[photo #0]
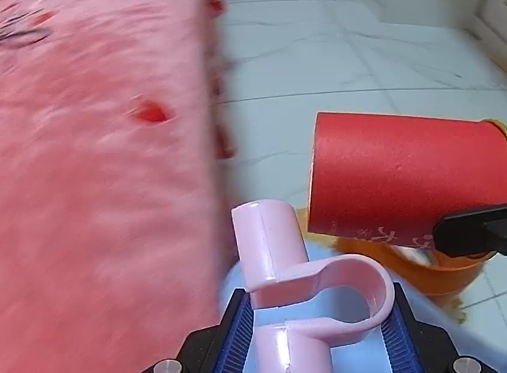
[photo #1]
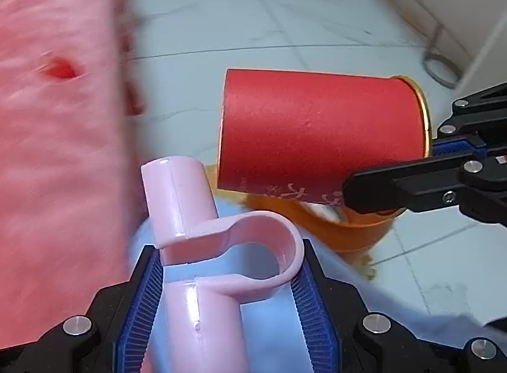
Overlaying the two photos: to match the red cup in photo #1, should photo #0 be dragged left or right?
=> left
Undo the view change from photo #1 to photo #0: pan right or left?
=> right
